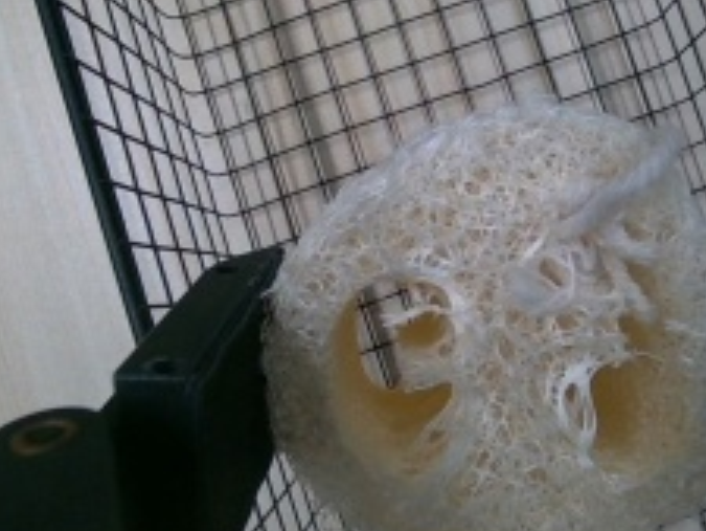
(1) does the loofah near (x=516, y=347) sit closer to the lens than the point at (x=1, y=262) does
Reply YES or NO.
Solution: YES
